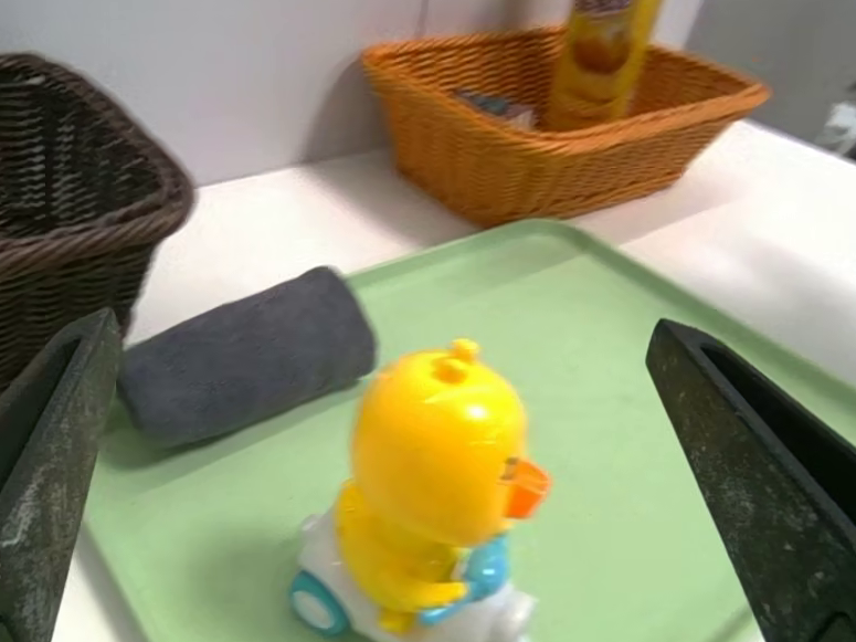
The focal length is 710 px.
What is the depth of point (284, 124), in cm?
53.9
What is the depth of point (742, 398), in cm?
10.1
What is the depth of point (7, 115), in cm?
40.2
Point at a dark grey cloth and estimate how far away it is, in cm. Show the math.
Pixel: (276, 349)
Edge pixels: (223, 305), (267, 418)
Size in the image = √((267 - 223)² + (418 - 305)²) = 121 px
Actual size ≈ 5.5 cm
Depth = focal length × actual size / size in the image = 710 × 5.5 / 121 = 32.3 cm
